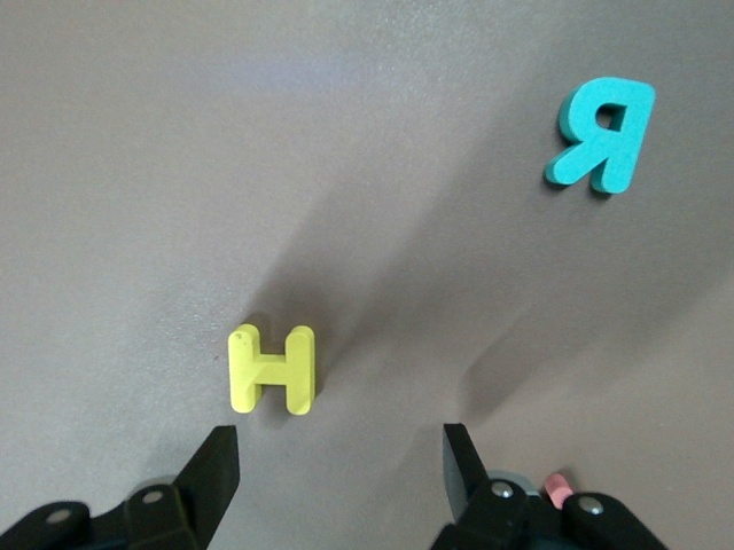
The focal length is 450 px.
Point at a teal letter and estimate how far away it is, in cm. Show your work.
Pixel: (608, 151)
Edge pixels: (559, 123), (641, 143)
Apparent size = √((641 - 559)² + (143 - 123)²) = 84 px
Physical size ≈ 2.6 cm
Distance = focal length · physical size / apparent size = 450 · 2.6 / 84 = 13.9 cm
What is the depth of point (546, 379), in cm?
16.5
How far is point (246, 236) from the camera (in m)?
0.156
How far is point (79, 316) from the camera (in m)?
0.163
